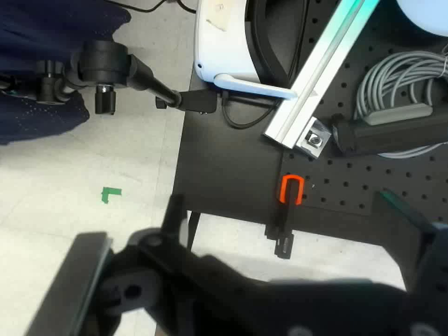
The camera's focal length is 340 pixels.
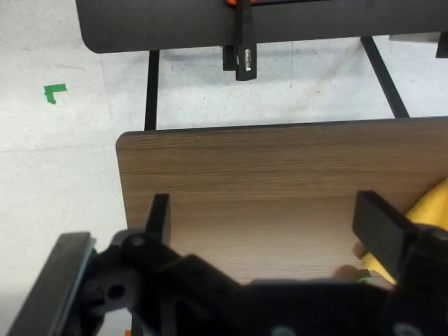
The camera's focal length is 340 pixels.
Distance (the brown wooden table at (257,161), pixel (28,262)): 1314 millimetres.
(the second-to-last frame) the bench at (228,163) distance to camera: 494 millimetres.
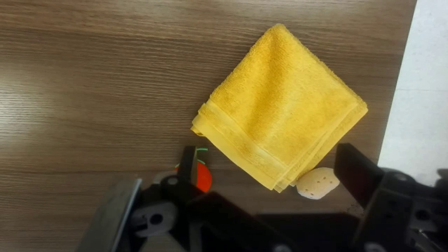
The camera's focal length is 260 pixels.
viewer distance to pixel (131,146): 366 millimetres.
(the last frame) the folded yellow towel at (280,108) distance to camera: 337 millimetres.
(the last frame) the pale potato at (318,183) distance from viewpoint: 371 millimetres.
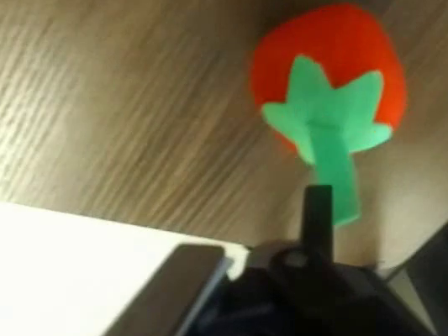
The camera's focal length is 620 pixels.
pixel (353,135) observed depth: 194 millimetres.
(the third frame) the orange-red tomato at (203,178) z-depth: 372 millimetres.
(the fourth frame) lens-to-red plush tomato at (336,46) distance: 191 millimetres.
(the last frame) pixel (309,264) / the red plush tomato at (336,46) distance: 94 millimetres.
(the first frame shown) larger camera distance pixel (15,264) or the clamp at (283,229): Pixel (15,264).
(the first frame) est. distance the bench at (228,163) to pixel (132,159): 889 millimetres.
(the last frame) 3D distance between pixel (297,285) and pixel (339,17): 114 millimetres.
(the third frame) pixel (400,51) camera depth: 339 millimetres.
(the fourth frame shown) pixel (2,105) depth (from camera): 223 millimetres.
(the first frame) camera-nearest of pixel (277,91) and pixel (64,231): Pixel (277,91).
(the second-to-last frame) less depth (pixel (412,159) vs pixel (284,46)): Pixel (284,46).
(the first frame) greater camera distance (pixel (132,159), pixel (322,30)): Pixel (132,159).
